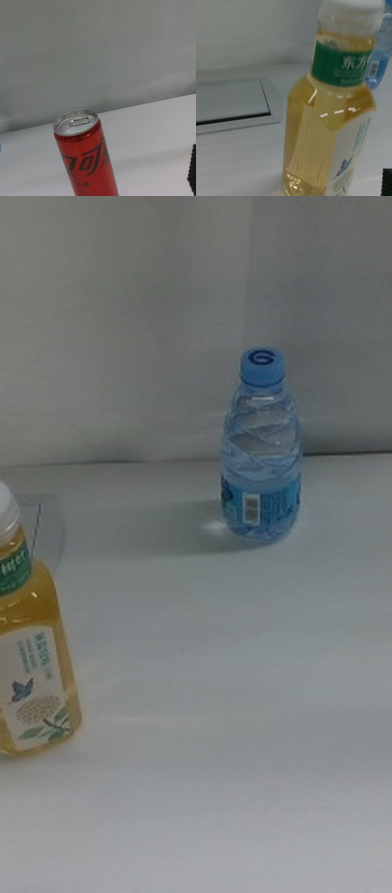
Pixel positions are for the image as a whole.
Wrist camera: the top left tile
fingertip advance needed to reach the red soda can @ column 85, row 152: 4.9in
